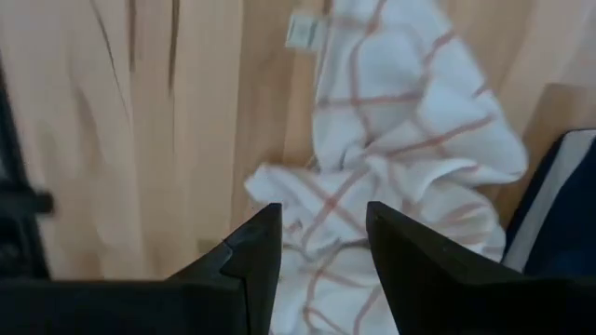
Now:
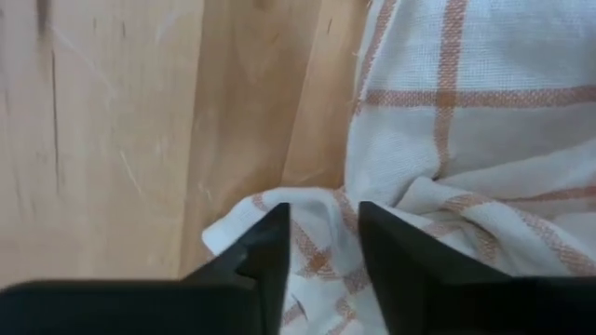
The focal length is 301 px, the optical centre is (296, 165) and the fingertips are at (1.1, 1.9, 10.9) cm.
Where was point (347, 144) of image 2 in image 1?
[312, 131]
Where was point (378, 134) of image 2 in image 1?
[328, 123]
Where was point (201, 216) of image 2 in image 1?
[243, 172]
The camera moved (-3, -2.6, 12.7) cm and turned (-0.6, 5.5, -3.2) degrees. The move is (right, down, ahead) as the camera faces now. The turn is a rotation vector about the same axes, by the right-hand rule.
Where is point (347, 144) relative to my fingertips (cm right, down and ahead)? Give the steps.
In image 1: (312, 131)
Lens distortion: small
Corrected for the turn = (312, 131) rotated by (0.6, -5.5, 3.2) degrees = (285, 128)
Parallax in x = 285 - 347 = -62 px
Pixels from centre = 285 - 296 = -11 px
Depth = (focal length * move right - pixels from centre * move ahead) / parallax = (301 * (-3) - (-11) * 12.7) / (-62) = (-903 - (-139.7)) / (-62) = -763.3 / (-62) = 12.3 cm
Right of the camera = (x - centre x) * depth / focal length = (347 - 296) * 12.3 / 301 = 2.1 cm
Down from the camera = (y - centre y) * depth / focal length = (144 - 165) * 12.3 / 301 = -0.9 cm
From the fingertips = (right, down, depth) - fingertips = (2.1, -0.9, 12.3) - (1.1, 1.9, 10.9) = (1.0, -2.8, 1.4) cm
Is that point where the fingertips would close? no
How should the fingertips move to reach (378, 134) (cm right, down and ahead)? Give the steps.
In image 1: (328, 123)
Lens distortion: small
Corrected for the turn = (328, 123) rotated by (0.6, -5.5, 3.2) degrees = (301, 121)
Parallax in x = 301 - 378 = -77 px
Pixels from centre = 301 - 296 = 5 px
Depth = (focal length * move right - pixels from centre * move ahead) / parallax = (301 * (-3) - 5 * 12.7) / (-77) = (-903 - 63.5) / (-77) = -966.5 / (-77) = 12.6 cm
Right of the camera = (x - centre x) * depth / focal length = (378 - 296) * 12.6 / 301 = 3.4 cm
Down from the camera = (y - centre y) * depth / focal length = (134 - 165) * 12.6 / 301 = -1.3 cm
From the fingertips = (right, down, depth) - fingertips = (3.4, -1.3, 12.6) - (1.1, 1.9, 10.9) = (2.3, -3.2, 1.7) cm
Is that point where the fingertips would close? no
